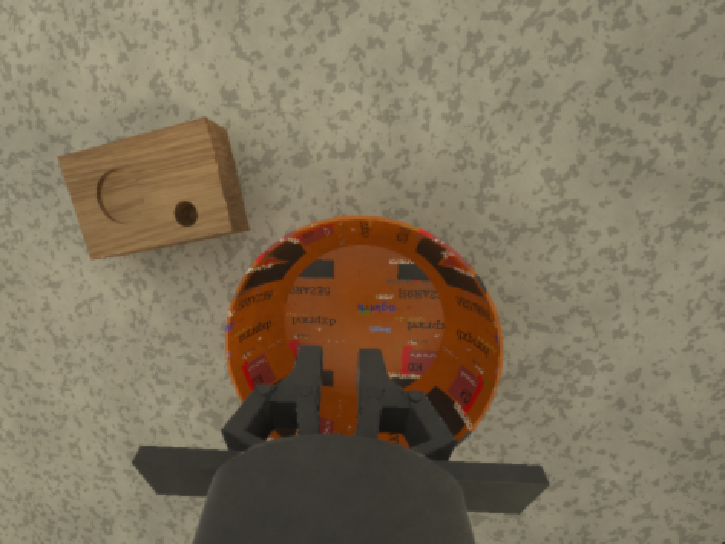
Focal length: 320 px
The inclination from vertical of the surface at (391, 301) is 90 deg.
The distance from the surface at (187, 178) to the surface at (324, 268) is 4.2 in.
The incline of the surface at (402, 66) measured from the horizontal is 0 deg.
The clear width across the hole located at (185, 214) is 0.7 in.
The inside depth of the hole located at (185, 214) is 0.7 in.
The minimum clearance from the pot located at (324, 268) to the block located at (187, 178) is 1.4 in.
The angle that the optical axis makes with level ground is 81 deg.
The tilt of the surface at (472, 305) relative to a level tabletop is 77 deg.
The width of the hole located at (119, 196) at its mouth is 1.4 in.
